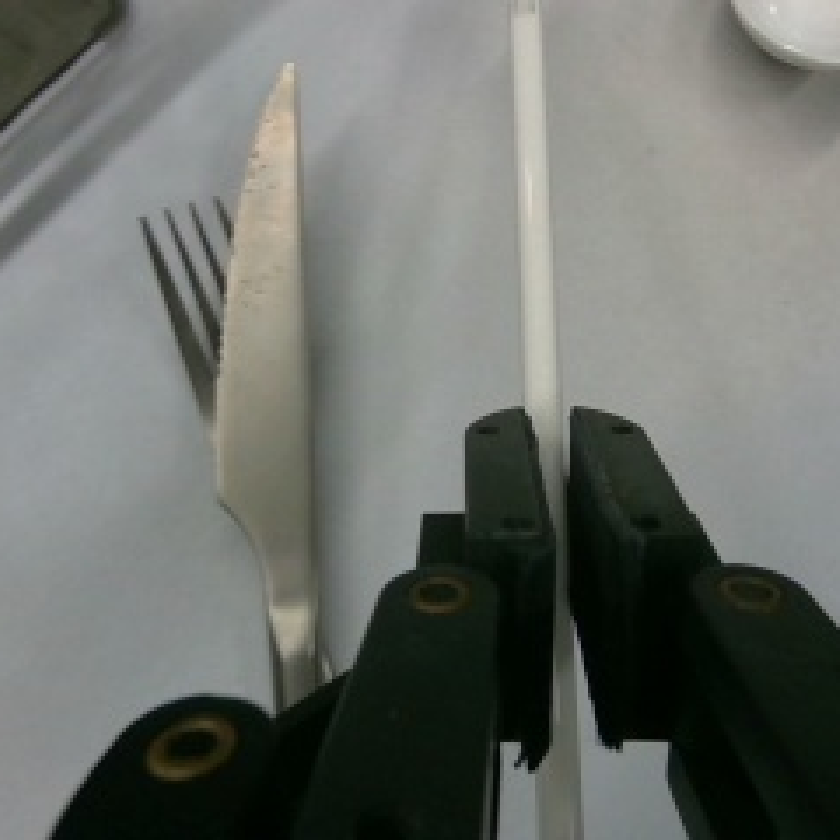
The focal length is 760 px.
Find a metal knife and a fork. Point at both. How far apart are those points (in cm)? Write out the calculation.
Metal knife: at (267, 334), depth ≈ 16.3 cm
Fork: at (187, 341), depth ≈ 18.2 cm
Offset in the image plane ≈ 2.5 cm
Depth offset = 18.2 - 16.3 = 1.9 cm
Distance = sqrt(offset in the image plane^2 + depth offset^2) = sqrt(2.5^2 + 1.9^2) = 3.1 cm
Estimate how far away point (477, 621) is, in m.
0.067
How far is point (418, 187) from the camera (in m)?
0.192
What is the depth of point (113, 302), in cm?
18.3
